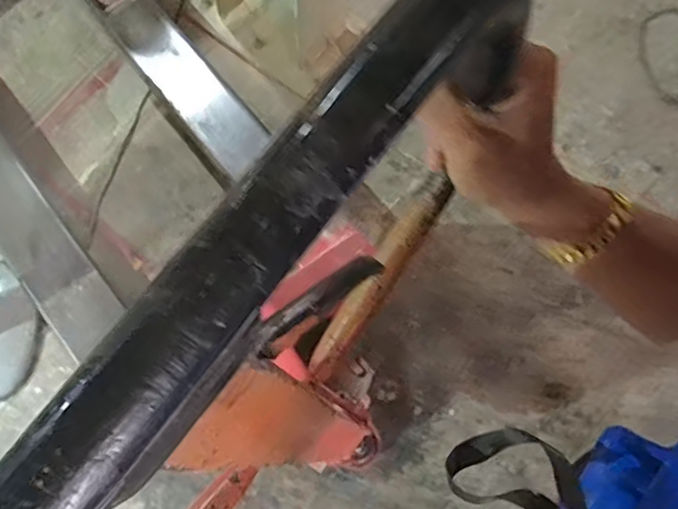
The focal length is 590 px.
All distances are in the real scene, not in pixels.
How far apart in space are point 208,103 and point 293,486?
3.037ft

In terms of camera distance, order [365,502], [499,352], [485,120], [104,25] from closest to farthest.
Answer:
[485,120] < [365,502] < [499,352] < [104,25]

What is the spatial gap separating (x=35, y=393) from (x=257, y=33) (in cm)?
107.3

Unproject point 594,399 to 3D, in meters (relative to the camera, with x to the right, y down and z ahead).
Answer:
(0.574, 0.327, 1.386)

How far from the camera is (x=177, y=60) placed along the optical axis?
1.499 metres

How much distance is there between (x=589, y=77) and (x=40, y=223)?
1422mm

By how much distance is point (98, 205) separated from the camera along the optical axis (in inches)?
57.48

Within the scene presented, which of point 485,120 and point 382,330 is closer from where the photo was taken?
point 485,120

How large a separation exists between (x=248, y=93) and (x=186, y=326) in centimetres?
151.7

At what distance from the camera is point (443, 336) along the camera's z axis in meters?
1.405

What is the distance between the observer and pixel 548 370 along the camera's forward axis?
140.3 centimetres

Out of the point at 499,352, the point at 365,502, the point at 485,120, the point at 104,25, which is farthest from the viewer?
the point at 104,25

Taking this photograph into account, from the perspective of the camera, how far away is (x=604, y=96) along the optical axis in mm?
1553

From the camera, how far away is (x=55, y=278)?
1.299 m

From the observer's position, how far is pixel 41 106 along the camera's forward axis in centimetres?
151.3

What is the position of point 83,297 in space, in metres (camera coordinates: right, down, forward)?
(-0.587, 0.099, 1.314)

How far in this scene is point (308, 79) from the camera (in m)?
1.592

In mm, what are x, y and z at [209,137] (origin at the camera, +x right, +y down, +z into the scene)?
(-326, -294, 1454)

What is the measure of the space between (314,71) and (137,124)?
0.491m

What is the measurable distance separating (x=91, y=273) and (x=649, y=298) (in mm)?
1225

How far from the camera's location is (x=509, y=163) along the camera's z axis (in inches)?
11.84

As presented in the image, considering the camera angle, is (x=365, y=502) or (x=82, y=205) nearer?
(x=365, y=502)

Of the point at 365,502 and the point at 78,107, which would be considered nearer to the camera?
the point at 365,502
